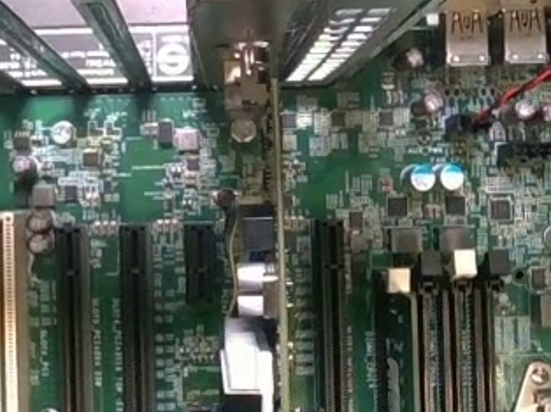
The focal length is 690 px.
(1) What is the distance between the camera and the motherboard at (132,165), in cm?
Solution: 22.1 centimetres
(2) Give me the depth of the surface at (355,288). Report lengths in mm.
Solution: 229 millimetres
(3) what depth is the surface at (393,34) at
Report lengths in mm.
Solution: 157 millimetres
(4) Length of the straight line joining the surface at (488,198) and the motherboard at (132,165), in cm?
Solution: 11.6 centimetres
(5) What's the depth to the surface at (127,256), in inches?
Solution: 8.4 inches
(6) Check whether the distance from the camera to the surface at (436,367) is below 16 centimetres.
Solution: no
